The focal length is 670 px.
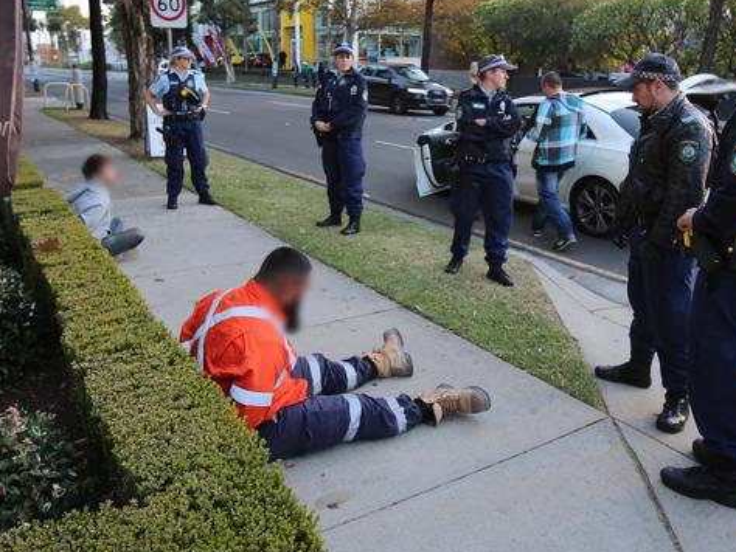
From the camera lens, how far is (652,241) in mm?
3365

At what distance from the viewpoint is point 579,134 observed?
23.7 feet

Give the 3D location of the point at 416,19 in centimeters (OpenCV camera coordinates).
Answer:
(280, -1478, 3805)

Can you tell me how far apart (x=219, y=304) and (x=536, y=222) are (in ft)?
17.3

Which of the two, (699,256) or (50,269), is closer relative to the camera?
(699,256)

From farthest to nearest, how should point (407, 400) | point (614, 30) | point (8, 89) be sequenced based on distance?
point (614, 30)
point (407, 400)
point (8, 89)

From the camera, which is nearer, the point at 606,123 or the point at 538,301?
the point at 538,301

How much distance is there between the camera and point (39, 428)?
2.58 meters

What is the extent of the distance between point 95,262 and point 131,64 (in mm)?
11314

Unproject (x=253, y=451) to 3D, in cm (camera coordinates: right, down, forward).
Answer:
(-37, 57, 219)

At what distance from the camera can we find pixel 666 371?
3.49 meters

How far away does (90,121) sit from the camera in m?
18.0

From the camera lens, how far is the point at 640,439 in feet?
11.0

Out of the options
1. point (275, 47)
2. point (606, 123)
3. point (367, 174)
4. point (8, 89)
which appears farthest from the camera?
point (275, 47)

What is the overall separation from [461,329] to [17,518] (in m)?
2.92

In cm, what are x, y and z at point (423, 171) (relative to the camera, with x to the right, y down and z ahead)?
(67, -129, 824)

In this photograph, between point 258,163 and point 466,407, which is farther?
point 258,163

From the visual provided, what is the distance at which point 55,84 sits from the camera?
37.1 metres

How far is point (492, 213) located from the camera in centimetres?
538

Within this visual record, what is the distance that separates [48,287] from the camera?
12.4 feet

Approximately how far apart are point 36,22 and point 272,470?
50.8m

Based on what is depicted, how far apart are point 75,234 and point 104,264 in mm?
765

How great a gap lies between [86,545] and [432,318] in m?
3.20
